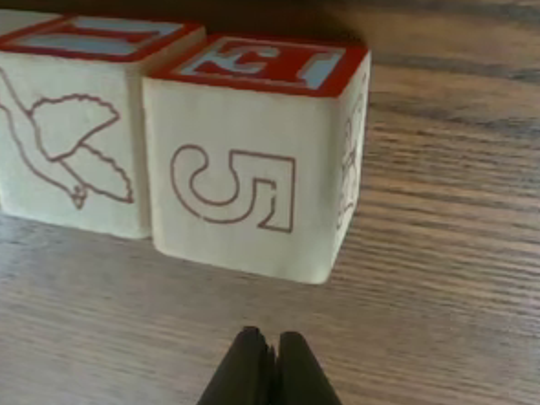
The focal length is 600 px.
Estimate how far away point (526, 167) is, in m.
0.104
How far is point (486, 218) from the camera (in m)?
0.110
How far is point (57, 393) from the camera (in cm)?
17.0
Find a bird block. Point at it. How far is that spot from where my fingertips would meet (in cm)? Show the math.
Where the fingertips would meet: pixel (266, 361), depth ≈ 9.5 cm
Bird block: pixel (63, 70), depth ≈ 8.9 cm
Ahead = object depth - fingertip depth = 8.9 - 9.5 = -0.6 cm
Right of the fingertips ≈ -3.0 cm
Down from the fingertips ≈ -4.6 cm
Distance = sqrt(ahead^2 + right^2 + down^2) = sqrt((-0.6)^2 + (-3.0)^2 + (-4.6)^2) = 5.5 cm
